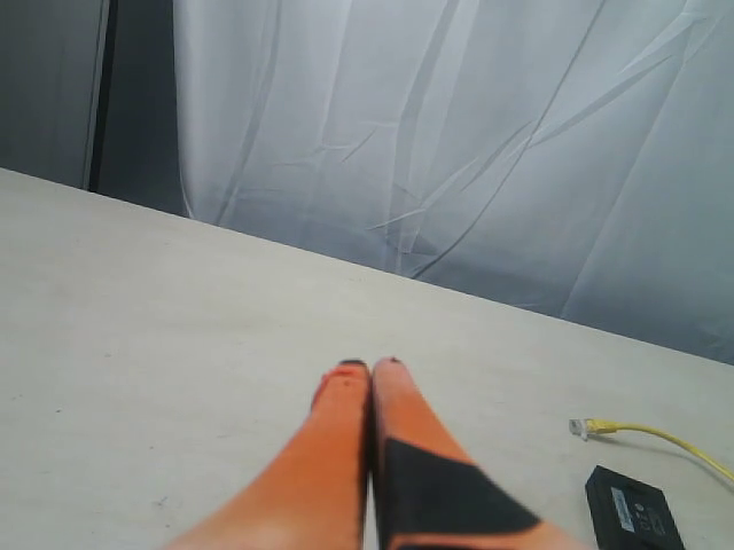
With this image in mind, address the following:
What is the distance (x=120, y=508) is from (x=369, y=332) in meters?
0.292

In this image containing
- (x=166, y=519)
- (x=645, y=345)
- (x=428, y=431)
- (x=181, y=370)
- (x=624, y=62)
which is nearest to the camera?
(x=428, y=431)

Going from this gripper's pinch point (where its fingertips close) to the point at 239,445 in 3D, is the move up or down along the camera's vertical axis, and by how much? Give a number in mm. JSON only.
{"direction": "down", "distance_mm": 99}

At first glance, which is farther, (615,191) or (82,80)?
(82,80)

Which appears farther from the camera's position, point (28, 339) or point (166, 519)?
point (28, 339)

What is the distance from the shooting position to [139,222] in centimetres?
62.8

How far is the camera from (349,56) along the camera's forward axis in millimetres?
678

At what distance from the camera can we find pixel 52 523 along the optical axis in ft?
0.960

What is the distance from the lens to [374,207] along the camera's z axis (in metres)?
0.762

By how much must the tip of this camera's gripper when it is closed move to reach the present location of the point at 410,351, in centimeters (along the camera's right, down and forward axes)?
(4.1, 6.8, 43.5)

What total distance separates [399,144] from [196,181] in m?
0.267

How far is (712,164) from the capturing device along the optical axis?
2.424 feet

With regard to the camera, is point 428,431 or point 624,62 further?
point 624,62

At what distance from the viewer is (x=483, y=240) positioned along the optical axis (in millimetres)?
785

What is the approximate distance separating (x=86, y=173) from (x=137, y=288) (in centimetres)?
51.1

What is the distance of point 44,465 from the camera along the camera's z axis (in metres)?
0.322

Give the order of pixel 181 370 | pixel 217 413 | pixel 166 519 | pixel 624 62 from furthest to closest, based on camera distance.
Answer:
pixel 624 62 > pixel 181 370 > pixel 217 413 > pixel 166 519

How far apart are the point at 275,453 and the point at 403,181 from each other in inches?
17.52

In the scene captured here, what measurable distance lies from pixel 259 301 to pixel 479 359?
0.232m

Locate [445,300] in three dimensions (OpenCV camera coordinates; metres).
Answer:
(0.097, 0.063, 0.689)

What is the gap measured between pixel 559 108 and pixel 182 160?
1.575ft

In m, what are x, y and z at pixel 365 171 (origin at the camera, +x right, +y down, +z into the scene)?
(-0.001, -0.103, 0.740)

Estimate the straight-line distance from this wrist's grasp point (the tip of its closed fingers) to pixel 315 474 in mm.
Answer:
46

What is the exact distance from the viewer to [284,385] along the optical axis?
0.448 metres

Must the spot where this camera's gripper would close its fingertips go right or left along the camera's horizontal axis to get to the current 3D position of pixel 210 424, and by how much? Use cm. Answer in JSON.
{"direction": "left", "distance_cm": 10.8}

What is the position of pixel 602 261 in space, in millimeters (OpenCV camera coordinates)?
(334, 18, 801)

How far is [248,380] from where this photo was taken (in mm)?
441
